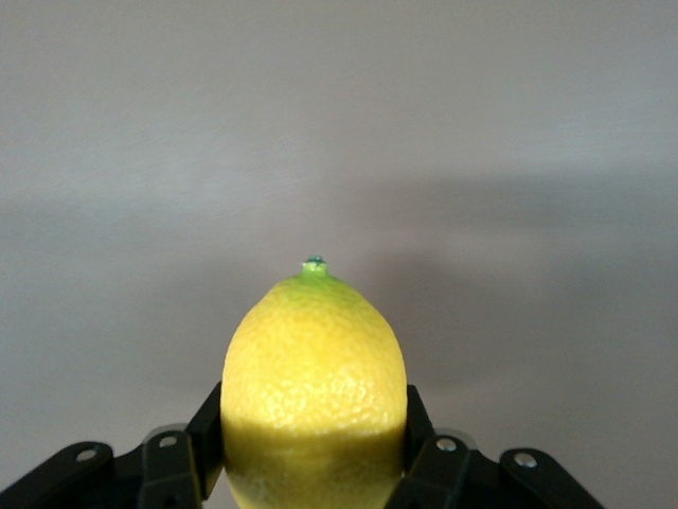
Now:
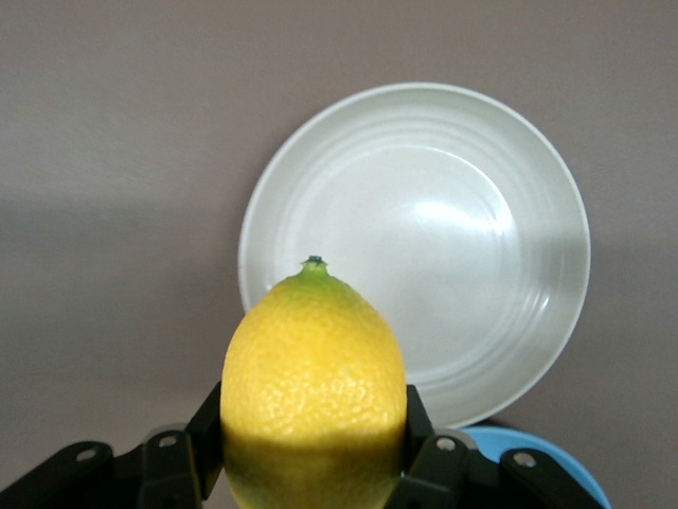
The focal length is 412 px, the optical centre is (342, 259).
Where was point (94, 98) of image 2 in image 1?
[597, 160]
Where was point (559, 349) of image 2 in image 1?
out of view
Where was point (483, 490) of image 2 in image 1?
on the gripper
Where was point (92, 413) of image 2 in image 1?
[584, 462]
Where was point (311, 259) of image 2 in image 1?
moved
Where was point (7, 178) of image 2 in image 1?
[511, 250]
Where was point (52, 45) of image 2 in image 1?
[557, 114]
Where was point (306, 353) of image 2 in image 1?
moved
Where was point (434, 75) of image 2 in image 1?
out of view
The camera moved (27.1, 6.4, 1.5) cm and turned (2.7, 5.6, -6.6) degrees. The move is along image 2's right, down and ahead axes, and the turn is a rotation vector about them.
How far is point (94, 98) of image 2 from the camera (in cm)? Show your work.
Same point in image 1: (597, 160)
Lens distortion: small
Corrected for the turn = (597, 160) rotated by (-2.7, -5.6, 6.6) degrees = (550, 211)
Parallax in x = 550 - 94 = 456 px
Pixels from centre = 550 - 342 = 208 px
Depth = (focal length * move right - pixels from centre * move ahead) / parallax = (412 * 27.1 - 208 * 1.5) / 456 = (11165.2 - 312) / 456 = 10853.2 / 456 = 23.8 cm
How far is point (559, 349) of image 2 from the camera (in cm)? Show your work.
Same point in image 1: out of view, so can't triangulate
Estimated depth ~ 25.1 cm
